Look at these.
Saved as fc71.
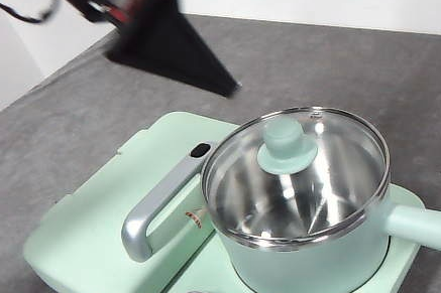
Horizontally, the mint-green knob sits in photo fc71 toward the right.
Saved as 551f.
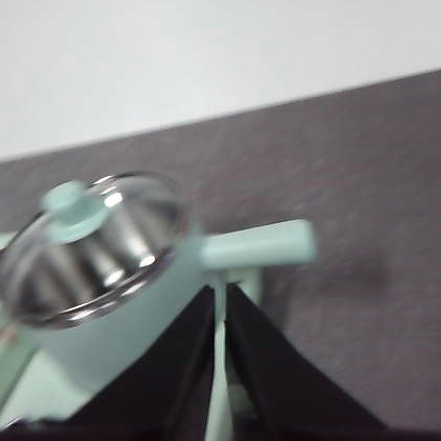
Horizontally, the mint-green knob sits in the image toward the left.
